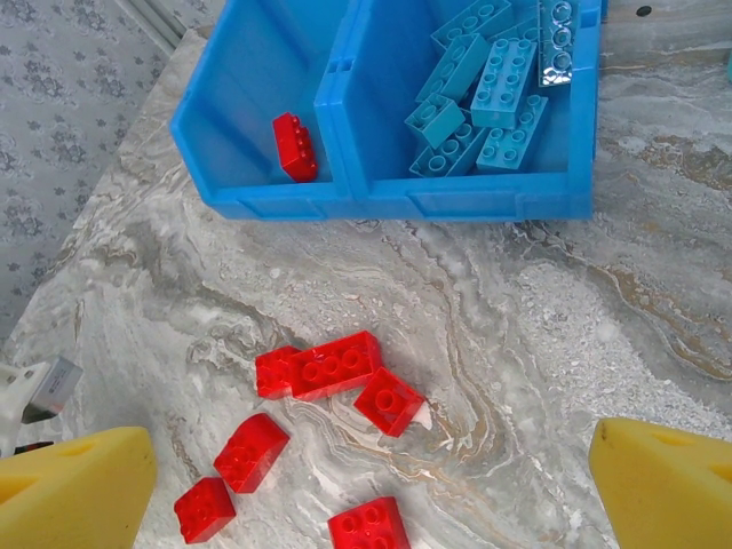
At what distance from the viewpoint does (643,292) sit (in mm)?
266

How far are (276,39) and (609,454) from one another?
46.5cm

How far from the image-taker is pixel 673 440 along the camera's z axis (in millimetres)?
78

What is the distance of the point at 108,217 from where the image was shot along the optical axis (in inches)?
21.62

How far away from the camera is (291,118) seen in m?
0.417

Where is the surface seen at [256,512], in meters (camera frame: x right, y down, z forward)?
(-0.079, 0.169, 0.314)

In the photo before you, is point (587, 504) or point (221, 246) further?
point (221, 246)

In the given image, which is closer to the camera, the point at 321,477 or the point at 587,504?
the point at 587,504

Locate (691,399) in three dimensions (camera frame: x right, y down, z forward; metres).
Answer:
(0.173, 0.067, 0.236)

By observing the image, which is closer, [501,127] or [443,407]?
[443,407]

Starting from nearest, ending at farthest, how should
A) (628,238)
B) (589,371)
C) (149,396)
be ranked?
(589,371) < (628,238) < (149,396)

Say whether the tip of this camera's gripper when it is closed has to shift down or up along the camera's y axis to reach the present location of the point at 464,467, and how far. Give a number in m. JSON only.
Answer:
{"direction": "down", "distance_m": 0.081}

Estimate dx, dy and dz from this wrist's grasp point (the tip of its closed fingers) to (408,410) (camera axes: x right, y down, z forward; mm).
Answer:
(25, 49, 186)

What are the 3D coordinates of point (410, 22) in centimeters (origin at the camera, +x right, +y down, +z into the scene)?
(3.4, -20.2, 35.4)

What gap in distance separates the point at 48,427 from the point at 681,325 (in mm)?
548

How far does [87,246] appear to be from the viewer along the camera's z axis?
543 mm

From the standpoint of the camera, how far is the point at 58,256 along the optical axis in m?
0.561

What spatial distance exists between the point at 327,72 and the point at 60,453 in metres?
0.273

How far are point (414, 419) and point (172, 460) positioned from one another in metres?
0.211

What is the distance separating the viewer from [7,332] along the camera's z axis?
585mm

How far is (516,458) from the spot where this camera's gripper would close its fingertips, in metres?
0.201

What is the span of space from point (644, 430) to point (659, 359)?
0.664 feet

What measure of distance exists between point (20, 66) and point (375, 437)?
62.3 centimetres

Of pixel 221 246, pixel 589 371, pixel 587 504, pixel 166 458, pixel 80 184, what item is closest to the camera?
pixel 587 504

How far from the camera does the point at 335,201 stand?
32.8 centimetres

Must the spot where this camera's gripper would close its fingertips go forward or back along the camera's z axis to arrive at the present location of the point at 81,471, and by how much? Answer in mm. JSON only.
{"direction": "back", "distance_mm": 21}

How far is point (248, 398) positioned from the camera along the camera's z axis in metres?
0.355
